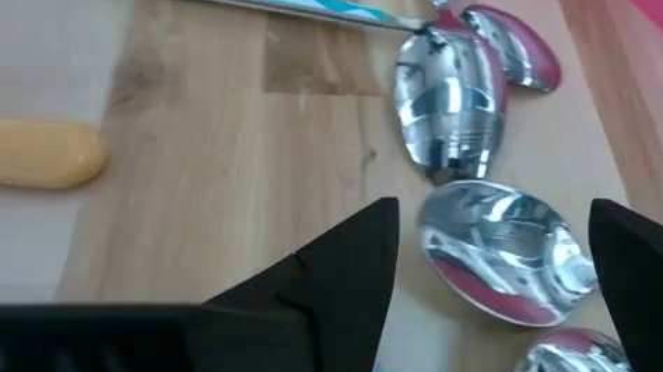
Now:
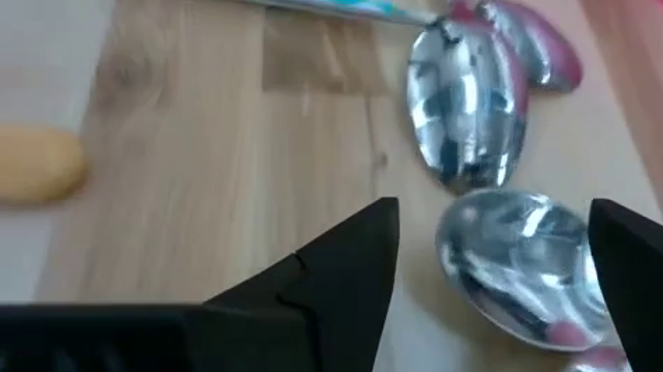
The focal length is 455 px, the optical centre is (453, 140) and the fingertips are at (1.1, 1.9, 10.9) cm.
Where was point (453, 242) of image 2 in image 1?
[431, 227]
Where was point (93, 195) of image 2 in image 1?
[112, 182]
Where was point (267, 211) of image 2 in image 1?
[267, 199]
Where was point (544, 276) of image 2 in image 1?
[509, 257]
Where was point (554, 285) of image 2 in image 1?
[521, 266]
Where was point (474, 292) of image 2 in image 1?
[447, 272]
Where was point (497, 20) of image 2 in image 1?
[481, 25]
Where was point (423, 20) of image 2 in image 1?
[411, 25]
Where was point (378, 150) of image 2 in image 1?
[368, 145]
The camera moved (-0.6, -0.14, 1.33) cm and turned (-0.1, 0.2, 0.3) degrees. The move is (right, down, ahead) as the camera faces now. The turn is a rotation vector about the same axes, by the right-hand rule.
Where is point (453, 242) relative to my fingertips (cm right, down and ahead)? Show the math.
In image 1: (431, 227)
Lens distortion: small
Corrected for the turn = (431, 227) rotated by (0.1, -0.2, -0.3) degrees = (430, 226)
Shift in x = 430 - 453 = -23 px
Pixels from centre = 430 - 453 = -23 px
Depth = (focal length * move right - pixels from centre * move ahead) / shift = (455 * (-0.6) - (-23) * 1.33) / (-23) = (-273 - (-30.59)) / (-23) = -242.41 / (-23) = 10.5 cm
Right of the camera = (x - centre x) * depth / focal length = (453 - 453) * 10.5 / 455 = 0.0 cm
Down from the camera = (y - centre y) * depth / focal length = (242 - 140) * 10.5 / 455 = 2.4 cm
Offset = (right, down, depth) - fingertips = (0.0, 2.4, 10.5) - (1.1, 1.9, 10.9) = (-1.1, 0.5, -0.4) cm
Would closing now pinch that exact spot? yes
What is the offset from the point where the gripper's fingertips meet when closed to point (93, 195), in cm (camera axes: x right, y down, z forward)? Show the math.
In image 1: (112, 182)
Lens distortion: small
Corrected for the turn = (112, 182) rotated by (0.1, -0.2, -0.3) degrees = (110, 183)
Shift in x = 110 - 93 = 17 px
Pixels from centre = 110 - 453 = -343 px
Depth = (focal length * move right - pixels from centre * move ahead) / shift = (455 * (-0.6) - (-343) * 1.33) / 17 = (-273 - (-456.19)) / 17 = 183.19 / 17 = 10.8 cm
Right of the camera ≈ -8.7 cm
Down from the camera ≈ 1.3 cm
Offset = (right, down, depth) - fingertips = (-8.7, 1.3, 10.8) - (1.1, 1.9, 10.9) = (-9.8, -0.6, -0.1) cm
Would closing now pinch that exact spot? no
